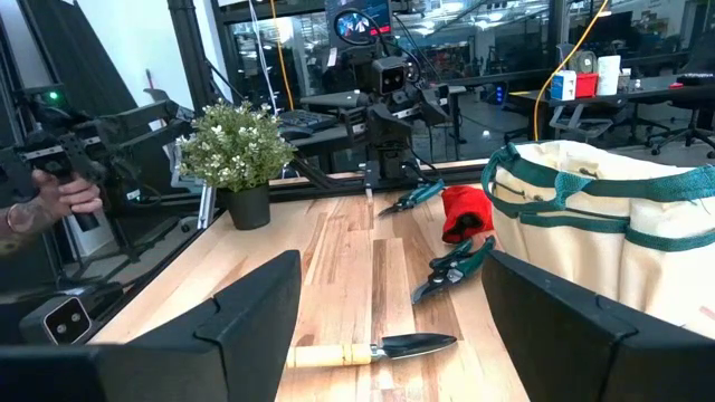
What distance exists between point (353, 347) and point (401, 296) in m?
0.107

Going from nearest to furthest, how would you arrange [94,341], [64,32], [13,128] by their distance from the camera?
[94,341] < [13,128] < [64,32]

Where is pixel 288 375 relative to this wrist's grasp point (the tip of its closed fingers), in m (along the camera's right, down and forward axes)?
(-0.078, 0.139, 0.213)

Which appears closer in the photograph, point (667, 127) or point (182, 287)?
point (182, 287)

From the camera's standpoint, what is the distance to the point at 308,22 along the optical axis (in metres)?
3.396

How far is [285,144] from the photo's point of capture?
625mm

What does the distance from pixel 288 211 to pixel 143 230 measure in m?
0.353

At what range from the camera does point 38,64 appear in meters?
2.145

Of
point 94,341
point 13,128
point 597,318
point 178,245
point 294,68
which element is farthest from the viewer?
point 294,68

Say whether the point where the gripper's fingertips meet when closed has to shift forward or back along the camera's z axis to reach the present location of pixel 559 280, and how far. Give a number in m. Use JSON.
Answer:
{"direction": "back", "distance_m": 0.025}

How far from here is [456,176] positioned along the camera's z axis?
30.48 inches

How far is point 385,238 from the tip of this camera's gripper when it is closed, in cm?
45.5

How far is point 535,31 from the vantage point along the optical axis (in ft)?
11.560

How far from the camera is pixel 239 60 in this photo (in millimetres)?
3547

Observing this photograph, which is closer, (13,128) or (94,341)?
(94,341)

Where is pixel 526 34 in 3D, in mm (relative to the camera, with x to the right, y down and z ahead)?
(1595, -1636, 3545)

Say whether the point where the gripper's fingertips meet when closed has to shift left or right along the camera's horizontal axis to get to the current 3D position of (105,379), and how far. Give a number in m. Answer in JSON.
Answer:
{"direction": "left", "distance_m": 0.036}

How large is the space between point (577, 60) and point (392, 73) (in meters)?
2.243

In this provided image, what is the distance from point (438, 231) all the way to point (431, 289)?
6.74 inches

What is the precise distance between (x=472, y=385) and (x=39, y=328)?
0.416 metres

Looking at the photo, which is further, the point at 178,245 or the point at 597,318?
the point at 178,245

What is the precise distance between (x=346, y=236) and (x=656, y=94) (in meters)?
2.440

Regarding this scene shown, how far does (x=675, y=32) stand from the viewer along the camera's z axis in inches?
132.89

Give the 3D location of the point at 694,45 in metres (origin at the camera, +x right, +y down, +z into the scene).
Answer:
(3.044, -1.432, 3.326)

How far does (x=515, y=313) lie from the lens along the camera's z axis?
88 millimetres

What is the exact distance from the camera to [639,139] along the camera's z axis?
12.063 feet

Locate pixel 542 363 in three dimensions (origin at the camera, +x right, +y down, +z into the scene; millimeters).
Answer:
(39, 36, 78)
